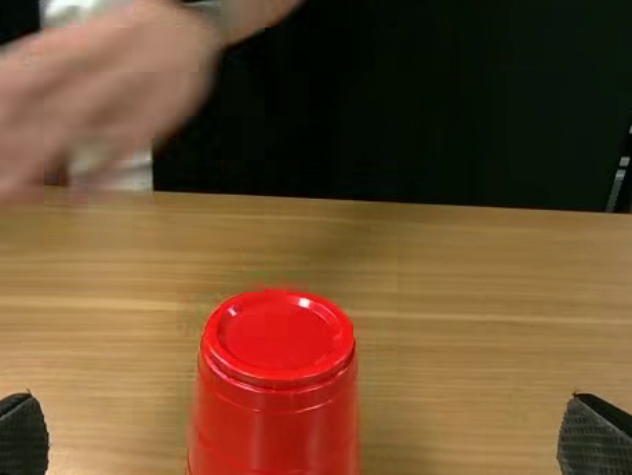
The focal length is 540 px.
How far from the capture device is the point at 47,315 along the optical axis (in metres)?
0.402

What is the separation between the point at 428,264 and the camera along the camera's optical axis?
0.515 metres

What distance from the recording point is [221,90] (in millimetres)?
602

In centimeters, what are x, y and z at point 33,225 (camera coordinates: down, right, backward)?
(-1.2, -28.4, -52.9)

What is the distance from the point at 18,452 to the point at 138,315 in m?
0.337

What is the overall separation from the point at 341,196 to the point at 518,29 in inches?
14.48

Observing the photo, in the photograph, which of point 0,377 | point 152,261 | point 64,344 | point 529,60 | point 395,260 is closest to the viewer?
point 0,377

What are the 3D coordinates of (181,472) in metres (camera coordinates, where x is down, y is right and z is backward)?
(0.127, -0.073, -0.288)

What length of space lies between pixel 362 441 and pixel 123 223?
35.0 cm

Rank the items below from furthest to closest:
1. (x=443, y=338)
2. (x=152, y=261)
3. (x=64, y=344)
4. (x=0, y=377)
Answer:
(x=152, y=261), (x=443, y=338), (x=64, y=344), (x=0, y=377)

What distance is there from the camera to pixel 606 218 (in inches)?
25.22

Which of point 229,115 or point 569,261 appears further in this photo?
point 229,115

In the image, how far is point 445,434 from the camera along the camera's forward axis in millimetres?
326

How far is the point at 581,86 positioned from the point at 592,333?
0.624 metres

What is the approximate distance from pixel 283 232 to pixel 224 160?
14.6 centimetres

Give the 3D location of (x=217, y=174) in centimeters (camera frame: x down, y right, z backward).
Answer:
(-7.6, -12.0, -64.6)

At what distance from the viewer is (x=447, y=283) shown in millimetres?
485

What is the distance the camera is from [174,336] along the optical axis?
391 millimetres

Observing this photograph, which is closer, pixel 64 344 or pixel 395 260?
pixel 64 344

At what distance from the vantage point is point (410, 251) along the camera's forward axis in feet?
1.748

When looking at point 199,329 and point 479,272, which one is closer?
point 199,329

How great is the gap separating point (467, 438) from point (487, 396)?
0.042 m

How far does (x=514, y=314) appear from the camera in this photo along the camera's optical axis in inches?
17.65
